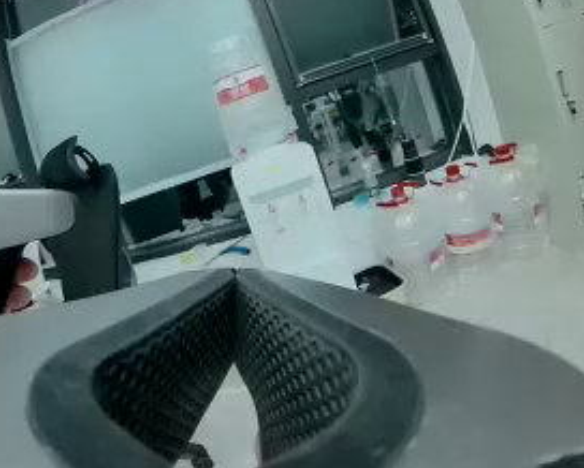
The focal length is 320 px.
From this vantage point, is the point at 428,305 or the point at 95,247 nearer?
the point at 95,247

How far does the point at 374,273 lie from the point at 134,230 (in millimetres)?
1526

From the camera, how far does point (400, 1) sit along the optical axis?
1591 mm

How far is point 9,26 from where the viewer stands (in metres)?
1.36

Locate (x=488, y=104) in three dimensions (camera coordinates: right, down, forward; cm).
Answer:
(104.6, -59.4, 150.4)

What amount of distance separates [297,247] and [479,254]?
0.83 metres

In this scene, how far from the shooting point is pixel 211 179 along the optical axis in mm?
1980

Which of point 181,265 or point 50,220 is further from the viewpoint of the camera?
point 181,265

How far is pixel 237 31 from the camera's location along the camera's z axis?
154.0 cm

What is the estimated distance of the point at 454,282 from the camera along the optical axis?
150.3 centimetres

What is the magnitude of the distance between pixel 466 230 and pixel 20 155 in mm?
2451

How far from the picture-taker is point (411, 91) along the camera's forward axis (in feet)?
6.56

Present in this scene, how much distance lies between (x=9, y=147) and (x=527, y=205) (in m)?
3.01

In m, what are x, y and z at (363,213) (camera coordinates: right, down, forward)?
(0.368, -0.095, 1.703)

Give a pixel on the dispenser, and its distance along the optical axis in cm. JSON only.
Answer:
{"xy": [282, 213], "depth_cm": 119.9}

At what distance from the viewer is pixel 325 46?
164.8 centimetres

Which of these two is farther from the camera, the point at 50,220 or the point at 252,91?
the point at 252,91

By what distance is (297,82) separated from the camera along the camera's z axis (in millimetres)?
1611
